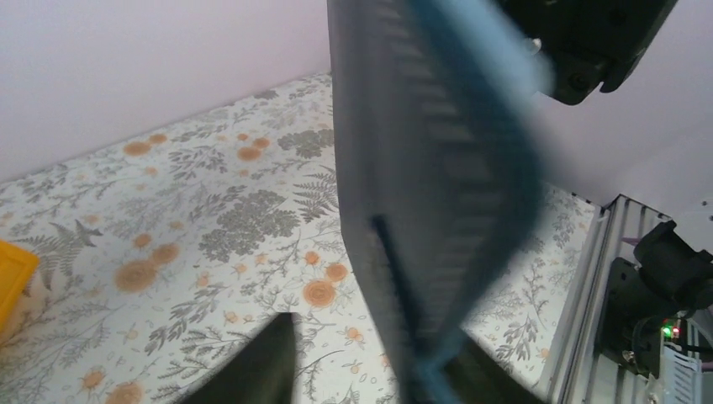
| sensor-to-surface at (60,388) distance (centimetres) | 33 |
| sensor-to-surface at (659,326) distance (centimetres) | 47 |
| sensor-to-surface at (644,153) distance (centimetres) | 68 |
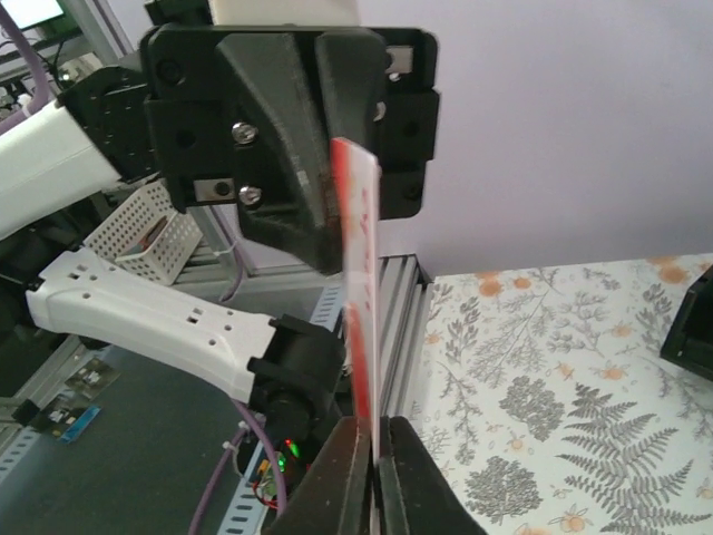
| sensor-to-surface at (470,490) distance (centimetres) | 41 |
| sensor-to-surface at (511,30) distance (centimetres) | 48 |
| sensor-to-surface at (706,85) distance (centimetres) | 47 |
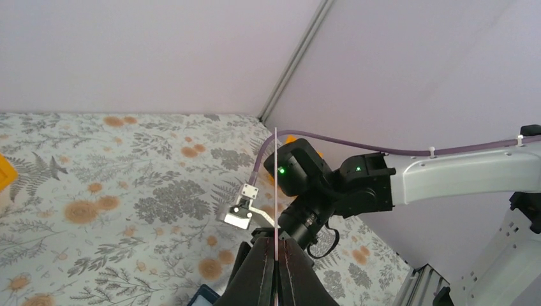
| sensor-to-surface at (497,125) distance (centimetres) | 67 |
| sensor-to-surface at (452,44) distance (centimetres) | 70 |
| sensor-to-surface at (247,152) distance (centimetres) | 81 |
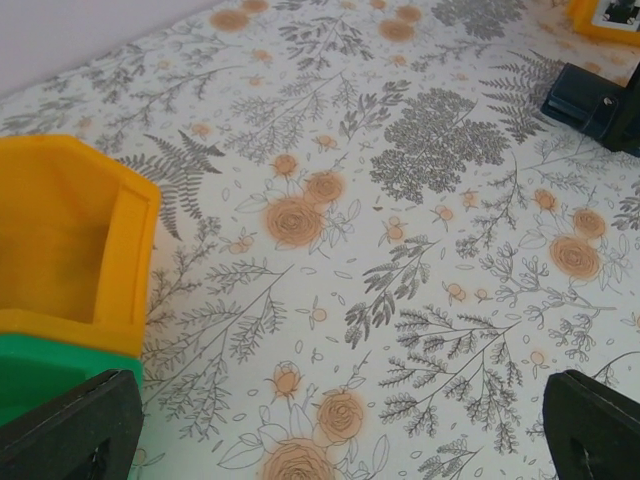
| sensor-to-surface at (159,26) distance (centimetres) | 44 |
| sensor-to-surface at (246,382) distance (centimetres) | 26 |
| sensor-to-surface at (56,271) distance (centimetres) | 29 |
